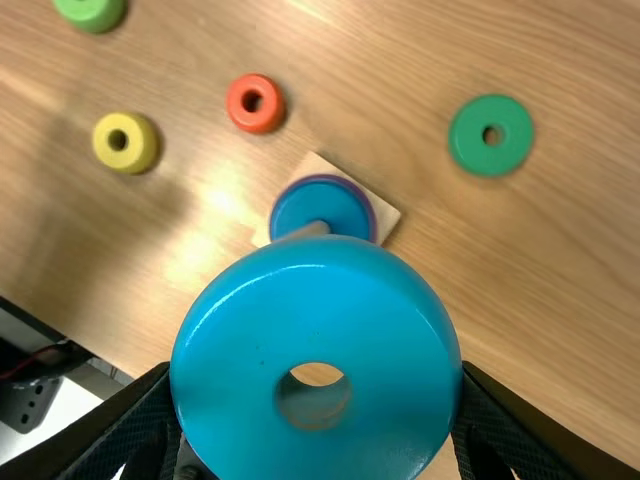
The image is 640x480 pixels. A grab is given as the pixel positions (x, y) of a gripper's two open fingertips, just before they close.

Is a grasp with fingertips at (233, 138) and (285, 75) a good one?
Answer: Yes

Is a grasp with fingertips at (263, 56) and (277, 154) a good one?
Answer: Yes

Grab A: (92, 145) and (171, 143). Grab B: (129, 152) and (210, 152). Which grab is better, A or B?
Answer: A

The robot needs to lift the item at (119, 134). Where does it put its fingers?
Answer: [[125, 185], [138, 102]]

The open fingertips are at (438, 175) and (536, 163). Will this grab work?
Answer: No

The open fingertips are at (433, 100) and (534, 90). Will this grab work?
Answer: No

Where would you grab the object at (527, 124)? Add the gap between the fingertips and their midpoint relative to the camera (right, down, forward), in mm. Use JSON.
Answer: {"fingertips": [[465, 87], [503, 187]], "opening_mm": 80, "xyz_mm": [128, -77, 288]}

